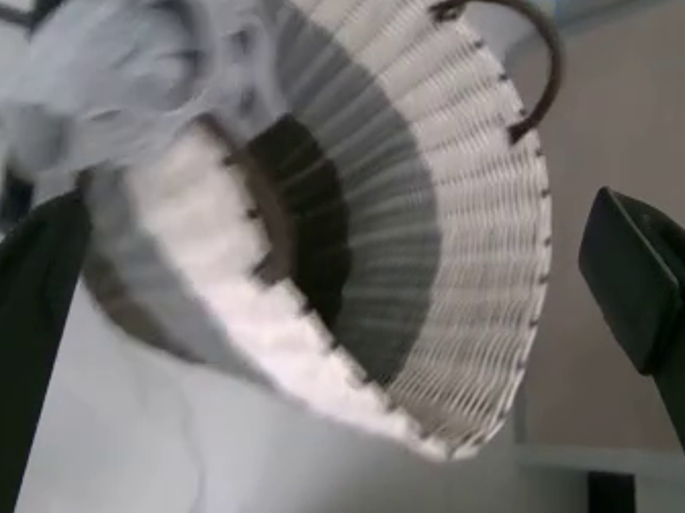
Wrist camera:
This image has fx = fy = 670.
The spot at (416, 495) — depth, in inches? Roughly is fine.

43 in

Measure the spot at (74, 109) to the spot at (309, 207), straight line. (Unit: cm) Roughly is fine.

50 cm

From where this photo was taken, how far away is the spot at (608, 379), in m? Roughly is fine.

1.14 m

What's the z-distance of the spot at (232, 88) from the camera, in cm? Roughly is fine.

38 cm

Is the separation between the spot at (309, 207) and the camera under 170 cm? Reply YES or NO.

YES

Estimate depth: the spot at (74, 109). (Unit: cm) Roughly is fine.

39 cm

